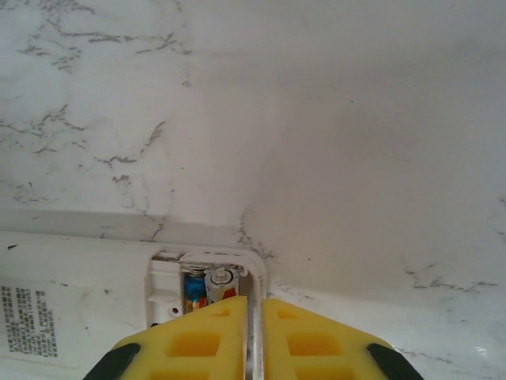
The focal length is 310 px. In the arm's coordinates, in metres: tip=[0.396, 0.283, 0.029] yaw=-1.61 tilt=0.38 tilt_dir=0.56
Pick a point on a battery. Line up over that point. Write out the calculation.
Battery: at (222, 280)
Spot straight below the gripper: (262, 296)
Error right in the image ≈ -0.011 m
Error up in the image ≈ 0.008 m
Image right, in the arm's axes = (cos(yaw), sin(yaw)) = (cos(-1.61), sin(-1.61)) = (-0.039, -0.999)
Image up, in the arm's axes = (-sin(yaw), cos(yaw)) = (0.999, -0.039)
Move = error right × image right + error up × image up = -0.011 × (-0.039, -0.999) + 0.008 × (0.999, -0.039) = (0.008, 0.011) m
New position = tip + move = (0.396, 0.283) + (0.008, 0.011) = (0.404, 0.294) m
Length of the move = √(0.008² + 0.011²) = 0.014 m
Lined up before the move (within 0.02 m)? 0.014 < 0.02, so yes
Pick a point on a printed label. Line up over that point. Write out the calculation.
Printed label: at (27, 313)
Spot straight below the gripper: (262, 296)
Error right in the image ≈ -0.082 m
Error up in the image ≈ -0.008 m
Image right, in the arm's axes = (cos(yaw), sin(yaw)) = (cos(-1.61), sin(-1.61)) = (-0.039, -0.999)
Image up, in the arm's axes = (-sin(yaw), cos(yaw)) = (0.999, -0.039)
Move = error right × image right + error up × image up = -0.082 × (-0.039, -0.999) + (-0.008) × (0.999, -0.039) = (-0.005, 0.082) m
New position = tip + move = (0.396, 0.283) + (-0.005, 0.082) = (0.391, 0.365) m
Length of the move = √((-0.005)² + 0.082²) = 0.082 m
Lined up before the move (within 0.02 m)? 0.082 ≥ 0.02, so no
